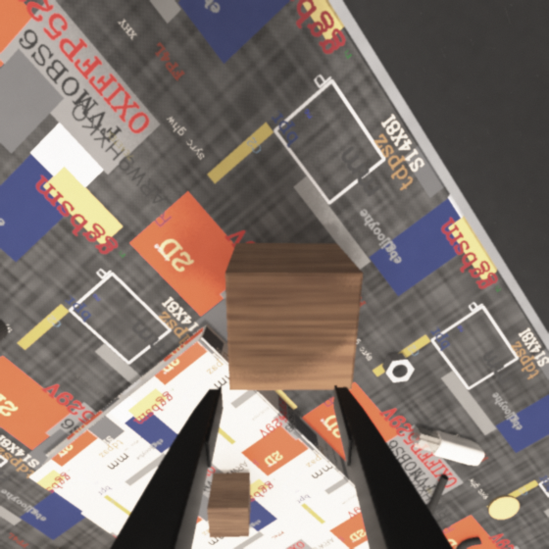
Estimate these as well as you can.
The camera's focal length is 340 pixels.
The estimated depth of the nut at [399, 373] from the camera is 0.228 m.
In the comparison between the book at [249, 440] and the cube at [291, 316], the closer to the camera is the cube.
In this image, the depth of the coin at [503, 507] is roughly 0.271 m.
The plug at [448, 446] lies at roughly 0.237 m from the camera.
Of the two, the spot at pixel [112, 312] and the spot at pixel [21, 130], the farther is the spot at pixel [112, 312].
